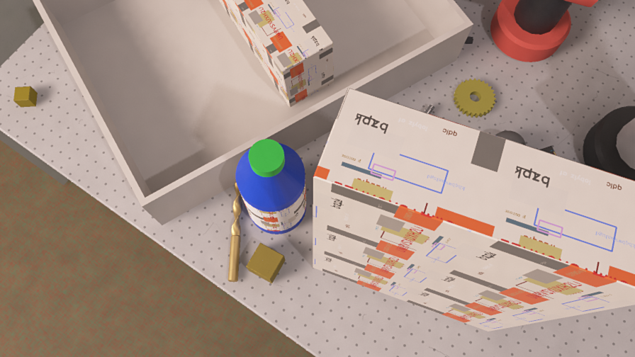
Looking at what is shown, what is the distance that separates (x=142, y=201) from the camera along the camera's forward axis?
1.720 feet

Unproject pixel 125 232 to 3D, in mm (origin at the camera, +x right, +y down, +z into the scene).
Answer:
(-465, 131, 1311)

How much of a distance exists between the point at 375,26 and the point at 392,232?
40.1 cm

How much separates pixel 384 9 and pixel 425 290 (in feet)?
1.228

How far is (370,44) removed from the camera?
0.667 metres

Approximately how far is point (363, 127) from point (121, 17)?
489mm

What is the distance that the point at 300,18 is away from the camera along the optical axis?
1.873ft

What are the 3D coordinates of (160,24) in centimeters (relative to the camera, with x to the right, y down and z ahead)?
(-19.6, -19.2, 67.3)

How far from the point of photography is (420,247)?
0.353 meters

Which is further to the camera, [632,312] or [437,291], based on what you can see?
[632,312]

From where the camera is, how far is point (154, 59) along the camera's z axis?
0.657 meters

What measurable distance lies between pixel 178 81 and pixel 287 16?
0.537 ft

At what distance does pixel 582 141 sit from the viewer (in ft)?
2.069

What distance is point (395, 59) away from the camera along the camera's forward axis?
66.0cm

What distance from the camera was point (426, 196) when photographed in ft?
0.966

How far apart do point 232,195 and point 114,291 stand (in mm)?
800

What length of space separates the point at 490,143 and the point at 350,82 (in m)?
0.362

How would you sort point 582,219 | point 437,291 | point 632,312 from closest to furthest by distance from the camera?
1. point 582,219
2. point 437,291
3. point 632,312

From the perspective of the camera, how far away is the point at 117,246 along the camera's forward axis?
1300mm

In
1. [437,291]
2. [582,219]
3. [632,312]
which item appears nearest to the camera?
[582,219]

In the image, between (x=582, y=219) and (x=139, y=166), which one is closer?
(x=582, y=219)

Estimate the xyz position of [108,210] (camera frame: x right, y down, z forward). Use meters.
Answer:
(-0.515, 0.078, 1.329)
